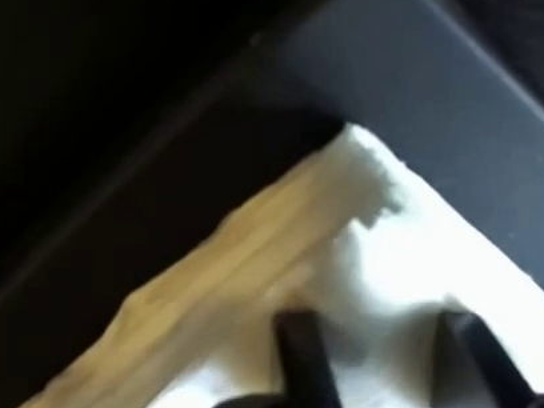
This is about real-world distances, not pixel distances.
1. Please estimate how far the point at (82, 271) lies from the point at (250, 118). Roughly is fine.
about 6 centimeters
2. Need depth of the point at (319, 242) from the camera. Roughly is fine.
about 19 centimeters
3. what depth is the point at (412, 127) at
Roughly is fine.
about 20 centimeters
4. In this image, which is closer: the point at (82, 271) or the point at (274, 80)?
the point at (274, 80)
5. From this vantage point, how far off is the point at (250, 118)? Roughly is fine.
about 20 centimeters
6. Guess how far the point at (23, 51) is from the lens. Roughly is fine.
about 23 centimeters
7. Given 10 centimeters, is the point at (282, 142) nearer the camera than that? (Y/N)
N
